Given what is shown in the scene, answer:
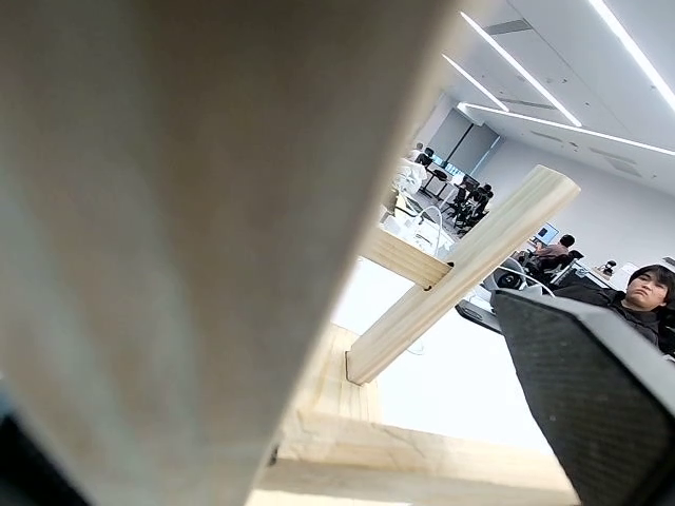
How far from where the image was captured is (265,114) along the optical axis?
6.9 cm

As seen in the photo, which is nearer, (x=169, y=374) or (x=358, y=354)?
(x=169, y=374)

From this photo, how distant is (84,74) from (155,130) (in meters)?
0.015

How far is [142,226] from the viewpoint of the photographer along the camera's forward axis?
0.068 m

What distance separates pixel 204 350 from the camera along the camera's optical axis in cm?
4.7

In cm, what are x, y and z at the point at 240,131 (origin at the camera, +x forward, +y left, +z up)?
(6.9, 2.2, 3.2)

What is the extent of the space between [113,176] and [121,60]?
0.87 inches

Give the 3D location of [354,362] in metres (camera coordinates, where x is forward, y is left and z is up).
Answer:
(0.227, -0.008, -0.061)

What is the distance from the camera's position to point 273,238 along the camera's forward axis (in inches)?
1.96

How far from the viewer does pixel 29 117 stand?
0.060m

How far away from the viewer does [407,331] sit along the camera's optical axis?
0.740 feet

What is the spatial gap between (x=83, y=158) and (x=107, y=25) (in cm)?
2.5

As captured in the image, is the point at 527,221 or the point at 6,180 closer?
the point at 6,180

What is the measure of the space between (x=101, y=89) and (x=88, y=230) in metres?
0.028

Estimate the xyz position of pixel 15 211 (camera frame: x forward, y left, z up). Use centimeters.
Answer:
(6.3, 6.5, 1.3)

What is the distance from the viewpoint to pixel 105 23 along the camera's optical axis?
0.059 m

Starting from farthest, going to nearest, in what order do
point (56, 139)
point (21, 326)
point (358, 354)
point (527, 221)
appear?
point (358, 354) > point (527, 221) > point (56, 139) > point (21, 326)

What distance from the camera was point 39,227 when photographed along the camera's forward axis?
6.4 cm

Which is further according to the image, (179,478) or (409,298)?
(409,298)

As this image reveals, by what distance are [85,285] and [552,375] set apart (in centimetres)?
9.6

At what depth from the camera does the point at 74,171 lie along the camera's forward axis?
0.209 feet

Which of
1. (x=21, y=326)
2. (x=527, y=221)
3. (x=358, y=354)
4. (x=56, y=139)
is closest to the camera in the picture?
(x=21, y=326)
